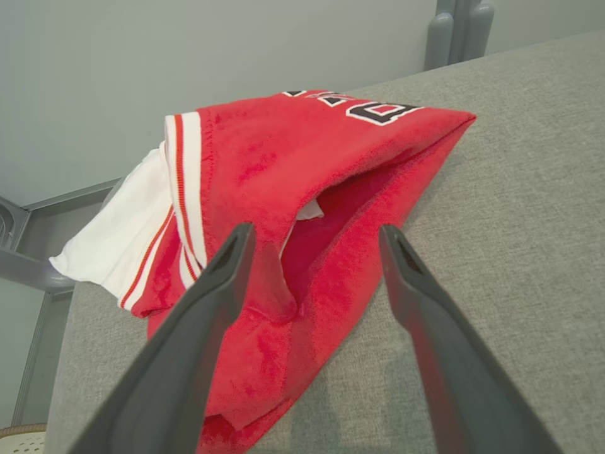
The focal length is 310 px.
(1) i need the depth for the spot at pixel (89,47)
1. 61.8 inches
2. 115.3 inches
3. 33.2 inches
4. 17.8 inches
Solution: 4.
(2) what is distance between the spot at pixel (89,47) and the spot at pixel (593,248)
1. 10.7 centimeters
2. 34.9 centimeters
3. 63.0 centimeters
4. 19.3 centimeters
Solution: 3.
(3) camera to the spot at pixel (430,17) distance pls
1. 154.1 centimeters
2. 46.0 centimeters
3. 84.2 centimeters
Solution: 2.
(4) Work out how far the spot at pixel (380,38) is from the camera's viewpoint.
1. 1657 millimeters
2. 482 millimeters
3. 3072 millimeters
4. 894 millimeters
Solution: 2.
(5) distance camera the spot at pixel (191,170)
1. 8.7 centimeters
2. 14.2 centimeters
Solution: 2.
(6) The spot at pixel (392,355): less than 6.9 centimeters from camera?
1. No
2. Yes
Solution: 1.
